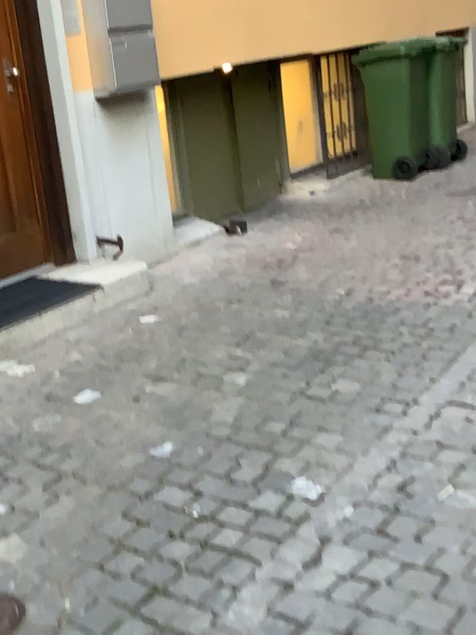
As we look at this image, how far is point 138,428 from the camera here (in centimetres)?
330

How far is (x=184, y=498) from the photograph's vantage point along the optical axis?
9.35 ft

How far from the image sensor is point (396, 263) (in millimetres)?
5003

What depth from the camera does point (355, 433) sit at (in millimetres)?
3200

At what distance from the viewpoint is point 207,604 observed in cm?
235

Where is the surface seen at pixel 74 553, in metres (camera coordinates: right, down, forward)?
(-0.43, 0.62, 2.59)

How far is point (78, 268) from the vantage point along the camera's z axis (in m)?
4.92

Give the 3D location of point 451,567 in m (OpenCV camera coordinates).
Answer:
(0.51, 0.59, 2.41)

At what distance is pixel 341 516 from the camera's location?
2.70 metres

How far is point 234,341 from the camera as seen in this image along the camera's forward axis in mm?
4056

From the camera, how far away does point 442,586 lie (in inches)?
92.1
